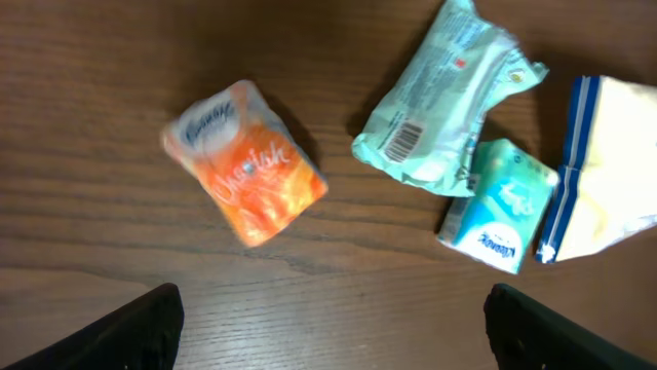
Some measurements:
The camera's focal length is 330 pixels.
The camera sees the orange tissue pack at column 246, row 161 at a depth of 15.9 cm.
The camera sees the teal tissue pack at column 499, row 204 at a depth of 20.2 cm.
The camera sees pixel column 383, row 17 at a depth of 20.3 cm.
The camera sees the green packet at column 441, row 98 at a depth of 18.3 cm.
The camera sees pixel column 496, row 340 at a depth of 8.6 cm.
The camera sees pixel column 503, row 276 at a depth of 24.5 cm.
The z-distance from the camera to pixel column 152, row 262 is 18.5 cm.
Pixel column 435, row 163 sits 18.1 cm from the camera.
